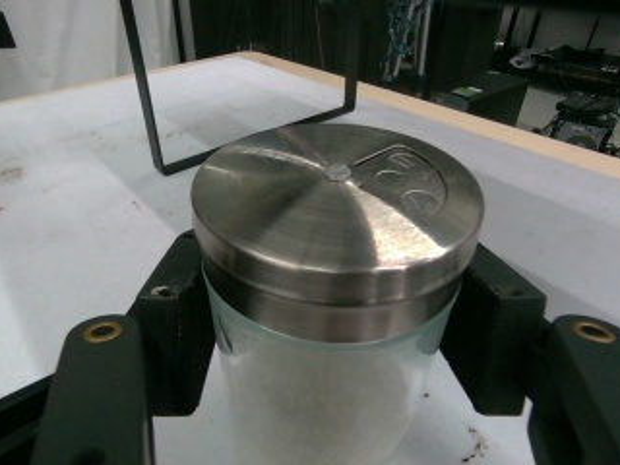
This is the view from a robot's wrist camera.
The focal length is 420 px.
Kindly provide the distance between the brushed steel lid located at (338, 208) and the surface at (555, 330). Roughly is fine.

About 4 cm apart.

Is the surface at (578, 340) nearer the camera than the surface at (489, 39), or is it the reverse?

The surface at (578, 340), it seems.

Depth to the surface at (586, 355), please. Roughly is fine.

6 cm from the camera.

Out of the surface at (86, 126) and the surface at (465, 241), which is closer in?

The surface at (465, 241) is closer.

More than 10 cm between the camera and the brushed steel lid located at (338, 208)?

no

